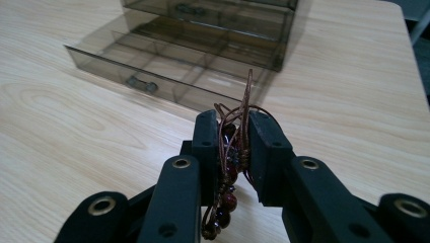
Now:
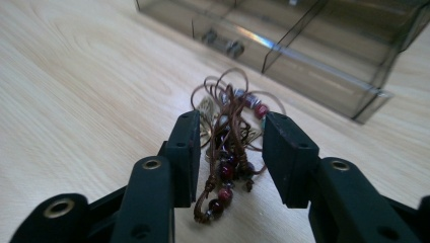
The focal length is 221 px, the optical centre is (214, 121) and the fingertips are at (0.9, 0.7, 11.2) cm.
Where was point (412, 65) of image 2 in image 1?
[286, 80]
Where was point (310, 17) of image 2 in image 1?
[213, 56]
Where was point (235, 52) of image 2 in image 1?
[151, 90]
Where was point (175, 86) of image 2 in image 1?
[107, 122]
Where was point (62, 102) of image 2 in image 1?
[9, 150]
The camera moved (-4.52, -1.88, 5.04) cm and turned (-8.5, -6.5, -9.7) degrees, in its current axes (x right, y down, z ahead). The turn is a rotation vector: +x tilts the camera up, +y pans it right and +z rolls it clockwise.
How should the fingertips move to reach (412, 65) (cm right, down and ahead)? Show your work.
In image 1: (286, 80)
Lens distortion: small
Corrected for the turn = (286, 80) rotated by (8.5, 6.5, 9.7) degrees = (328, 58)
Disparity in x = 328 - 412 = -84 px
Pixels from centre = 328 - 214 = 114 px
Depth = (focal length · move right - pixels from centre · move ahead) / disparity = (221 · (-4.52) - 114 · 5.04) / (-84) = (-998.92 - 574.56) / (-84) = -1573.48 / (-84) = 18.7 cm
Right of the camera ≈ 16.9 cm
Down from the camera ≈ -4.8 cm
From the fingertips = (right, down, depth) - fingertips = (16.9, -4.8, 18.7) - (0.9, 0.7, 11.2) = (16.0, -5.5, 7.5) cm
Would closing now pinch that exact spot? no
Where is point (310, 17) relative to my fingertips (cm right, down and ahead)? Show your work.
In image 1: (213, 56)
Lens distortion: small
Corrected for the turn = (213, 56) rotated by (8.5, 6.5, 9.7) degrees = (253, 21)
Disparity in x = 253 - 310 = -57 px
Pixels from centre = 253 - 214 = 39 px
Depth = (focal length · move right - pixels from centre · move ahead) / disparity = (221 · (-4.52) - 39 · 5.04) / (-57) = (-998.92 - 196.56) / (-57) = -1195.48 / (-57) = 21.0 cm
Right of the camera ≈ 9.3 cm
Down from the camera ≈ -10.0 cm
From the fingertips = (right, down, depth) - fingertips = (9.3, -10.0, 21.0) - (0.9, 0.7, 11.2) = (8.4, -10.7, 9.8) cm
Would closing now pinch that exact spot? no
